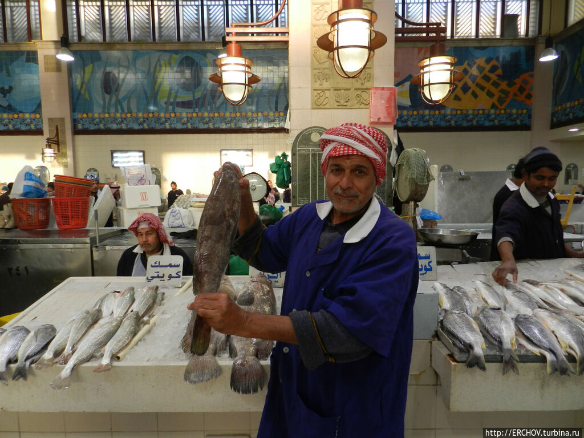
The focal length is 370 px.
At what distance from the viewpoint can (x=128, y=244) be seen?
4.49 m

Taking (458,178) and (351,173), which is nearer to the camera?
(351,173)

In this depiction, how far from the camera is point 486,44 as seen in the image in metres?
11.9

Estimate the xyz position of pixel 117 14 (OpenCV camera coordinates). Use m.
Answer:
(-5.70, -6.69, 12.18)

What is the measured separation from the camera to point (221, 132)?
40.8 ft

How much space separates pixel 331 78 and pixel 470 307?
350 cm

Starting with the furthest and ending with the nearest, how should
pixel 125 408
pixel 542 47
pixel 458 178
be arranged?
pixel 542 47, pixel 458 178, pixel 125 408

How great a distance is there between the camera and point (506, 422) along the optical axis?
7.05ft

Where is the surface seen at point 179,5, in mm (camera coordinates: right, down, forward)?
(-3695, -7043, 12266)

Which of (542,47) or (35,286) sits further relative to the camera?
(542,47)

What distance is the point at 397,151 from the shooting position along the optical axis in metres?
4.84

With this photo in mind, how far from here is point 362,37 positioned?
11.0ft

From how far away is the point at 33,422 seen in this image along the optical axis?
210 centimetres

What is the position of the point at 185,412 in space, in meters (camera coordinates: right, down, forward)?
(-0.60, 1.10, 2.11)

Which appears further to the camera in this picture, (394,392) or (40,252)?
(40,252)

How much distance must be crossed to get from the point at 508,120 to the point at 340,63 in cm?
1117

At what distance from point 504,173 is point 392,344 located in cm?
648

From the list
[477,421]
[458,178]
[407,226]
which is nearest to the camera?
[407,226]

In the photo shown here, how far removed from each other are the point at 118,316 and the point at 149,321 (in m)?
0.20

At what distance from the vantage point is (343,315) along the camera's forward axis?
1151 millimetres

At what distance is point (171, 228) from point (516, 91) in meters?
12.0

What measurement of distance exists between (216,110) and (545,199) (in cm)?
1082

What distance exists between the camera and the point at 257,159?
41.1ft
